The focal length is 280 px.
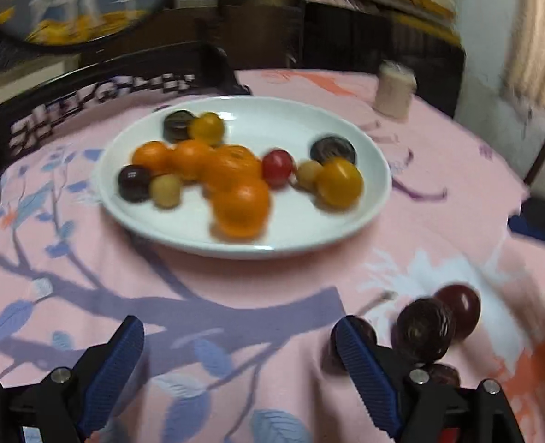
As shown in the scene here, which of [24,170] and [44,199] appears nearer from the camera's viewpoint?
[44,199]

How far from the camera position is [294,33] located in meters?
0.95

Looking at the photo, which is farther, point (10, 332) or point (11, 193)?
point (11, 193)

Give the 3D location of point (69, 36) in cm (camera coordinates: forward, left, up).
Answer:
(22.1, 23.3, 23.4)

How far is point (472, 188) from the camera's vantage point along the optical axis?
30.2 centimetres

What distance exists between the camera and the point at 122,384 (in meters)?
0.08

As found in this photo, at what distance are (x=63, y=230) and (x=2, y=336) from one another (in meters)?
0.10

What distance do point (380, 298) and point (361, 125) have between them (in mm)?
277

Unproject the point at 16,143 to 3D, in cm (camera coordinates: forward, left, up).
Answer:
(24.5, 32.6, 11.1)

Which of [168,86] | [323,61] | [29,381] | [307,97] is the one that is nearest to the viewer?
[29,381]

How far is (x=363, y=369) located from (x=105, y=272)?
0.547 ft

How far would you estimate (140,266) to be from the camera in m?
0.17

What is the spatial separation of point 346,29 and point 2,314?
107.29 inches

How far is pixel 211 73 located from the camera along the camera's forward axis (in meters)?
0.40

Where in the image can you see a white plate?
[147, 221]

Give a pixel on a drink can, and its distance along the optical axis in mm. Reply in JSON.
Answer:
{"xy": [394, 88], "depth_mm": 396}

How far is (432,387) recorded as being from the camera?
0.212ft

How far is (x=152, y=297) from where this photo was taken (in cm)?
15.9

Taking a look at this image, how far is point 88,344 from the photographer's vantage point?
0.13m
